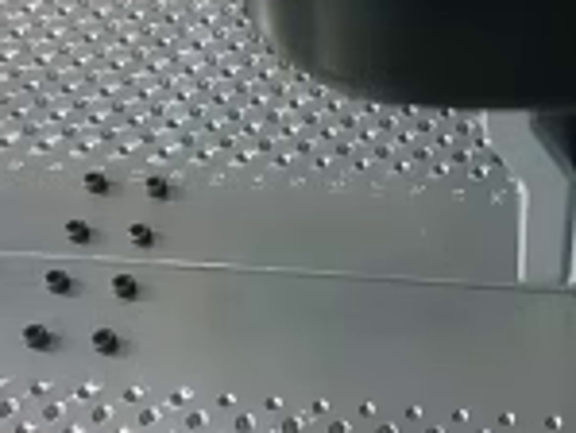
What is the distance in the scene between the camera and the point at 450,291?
53.6 centimetres

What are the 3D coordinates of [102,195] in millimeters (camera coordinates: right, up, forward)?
(-89, 11, 596)

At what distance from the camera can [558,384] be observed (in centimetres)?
49.9

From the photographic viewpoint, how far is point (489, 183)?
22.62 inches

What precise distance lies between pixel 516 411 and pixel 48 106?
11.76 inches

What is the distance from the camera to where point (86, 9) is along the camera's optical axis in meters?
0.687

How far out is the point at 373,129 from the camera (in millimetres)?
607

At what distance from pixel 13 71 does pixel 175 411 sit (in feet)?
0.780

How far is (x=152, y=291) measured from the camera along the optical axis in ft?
1.820

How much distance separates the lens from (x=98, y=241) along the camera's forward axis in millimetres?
577

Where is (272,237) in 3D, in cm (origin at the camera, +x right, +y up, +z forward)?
(-0.7, -1.0, 56.7)

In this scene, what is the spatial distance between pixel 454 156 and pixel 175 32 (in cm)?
17.9

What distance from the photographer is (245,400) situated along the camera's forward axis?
0.512 meters

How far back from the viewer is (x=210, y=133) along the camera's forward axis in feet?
2.020

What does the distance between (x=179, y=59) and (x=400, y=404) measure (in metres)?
0.248

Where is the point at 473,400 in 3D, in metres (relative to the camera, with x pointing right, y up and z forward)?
(0.079, -0.079, 0.498)
